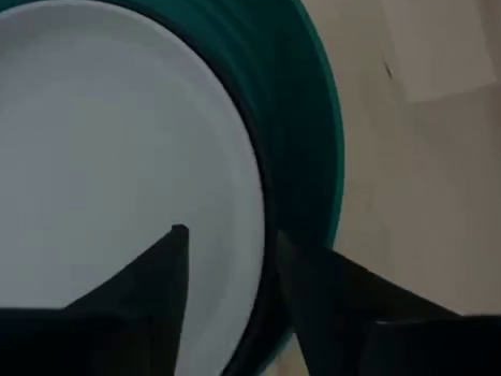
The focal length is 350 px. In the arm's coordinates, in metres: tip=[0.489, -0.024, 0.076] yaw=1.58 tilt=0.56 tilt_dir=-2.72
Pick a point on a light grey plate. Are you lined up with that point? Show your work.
Light grey plate: at (56, 173)
Spot straight below the gripper: (264, 244)
Offset right in the picture: about -0.099 m
Offset up in the picture: about 0.036 m
Picture right, in the arm's axes = (cos(yaw), sin(yaw)) = (cos(1.58), sin(1.58)) = (-0.009, 1.000)
Picture up, in the arm's axes = (-sin(yaw), cos(yaw)) = (-1.000, -0.009)
Move = offset right * picture right + offset up * picture up = -0.099 * (-0.009, 1.000) + 0.036 * (-1.000, -0.009) = (-0.035, -0.099) m
Target = tip + move = (0.489, -0.024) + (-0.035, -0.099) = (0.454, -0.123) m
Length of the move = sqrt((-0.035)^2 + (-0.099)^2) = 0.105 m
Lined up (within 0.02 m)? 0.105 >= 0.02, so no
